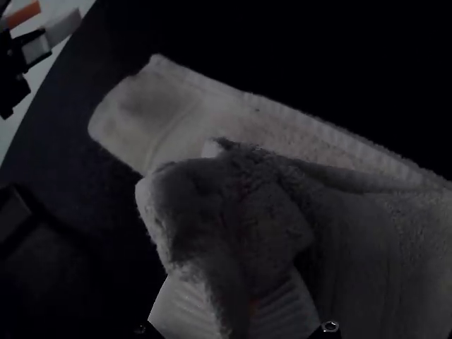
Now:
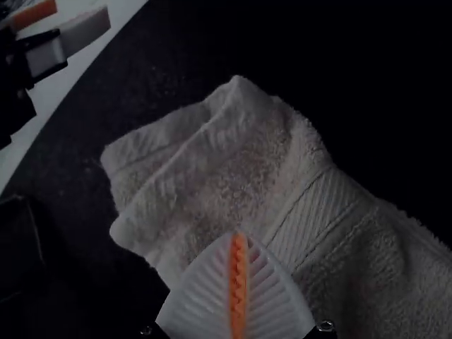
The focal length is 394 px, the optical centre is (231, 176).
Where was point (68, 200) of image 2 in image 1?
[42, 173]
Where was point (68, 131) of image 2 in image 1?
[36, 127]
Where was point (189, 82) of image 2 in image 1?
[117, 64]
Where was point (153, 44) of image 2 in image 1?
[91, 47]
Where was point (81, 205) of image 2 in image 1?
[52, 171]
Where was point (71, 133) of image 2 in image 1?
[39, 127]
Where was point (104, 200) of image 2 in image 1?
[69, 160]
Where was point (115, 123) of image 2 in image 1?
[70, 108]
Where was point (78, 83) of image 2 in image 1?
[39, 91]
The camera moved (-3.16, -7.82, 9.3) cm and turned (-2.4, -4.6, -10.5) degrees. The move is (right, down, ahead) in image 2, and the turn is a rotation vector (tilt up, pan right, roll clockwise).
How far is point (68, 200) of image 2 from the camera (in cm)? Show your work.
Same point in image 1: (42, 173)
Lens distortion: too large to triangulate
Depth by eye ≈ 32.1 cm
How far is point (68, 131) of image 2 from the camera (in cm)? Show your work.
Same point in image 1: (36, 127)
Lens distortion: too large to triangulate
Depth by eye ≈ 36.7 cm
